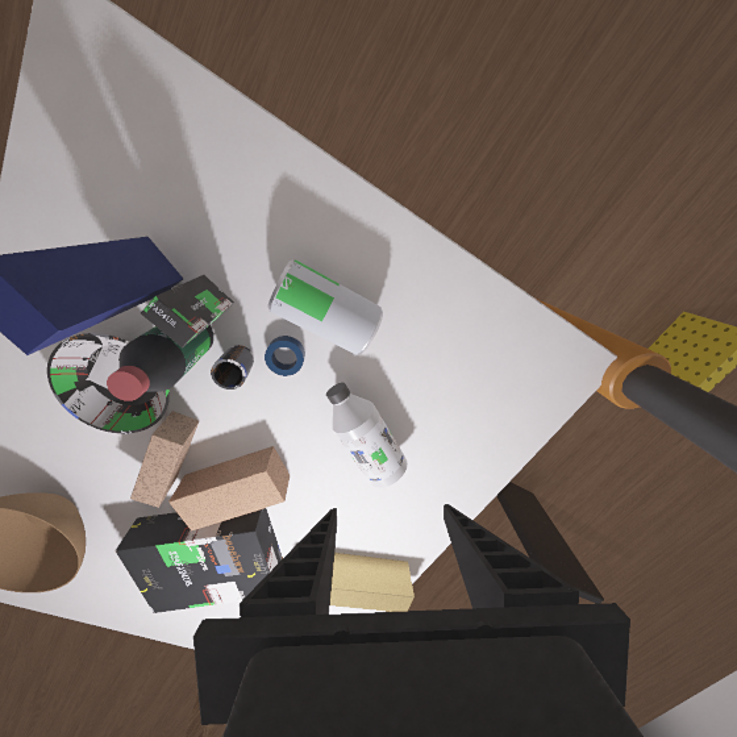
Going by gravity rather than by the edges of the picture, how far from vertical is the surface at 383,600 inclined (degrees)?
89 deg

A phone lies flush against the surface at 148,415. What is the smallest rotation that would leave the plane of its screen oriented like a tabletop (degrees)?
54 deg

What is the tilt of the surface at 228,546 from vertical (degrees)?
90 deg

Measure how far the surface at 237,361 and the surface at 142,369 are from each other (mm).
105 millimetres

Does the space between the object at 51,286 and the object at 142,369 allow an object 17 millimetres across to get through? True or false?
True

